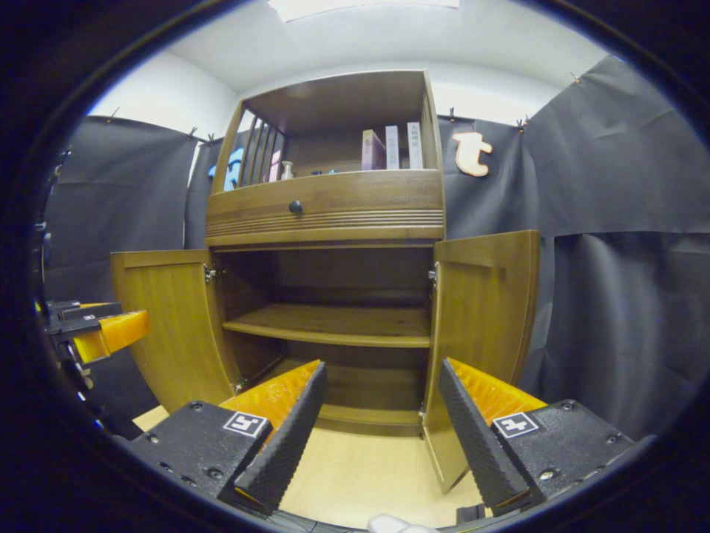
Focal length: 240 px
Between the surface at (343, 158) and the cabinet @ (330, 203), how far is it? Round it. Tell me briefly.
=> Straight-line distance, the cabinet @ (330, 203) to the surface at (343, 158): 51 cm.
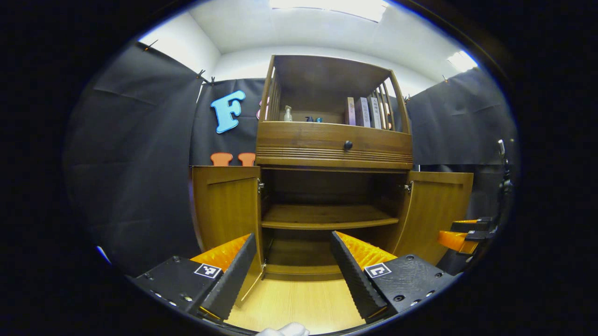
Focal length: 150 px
Between the round knob @ (347, 144) and the small bottle @ (288, 113), how far is it? Round it. Reply in plain English.
=> Straight-line distance, the small bottle @ (288, 113) to the round knob @ (347, 144): 44 cm.
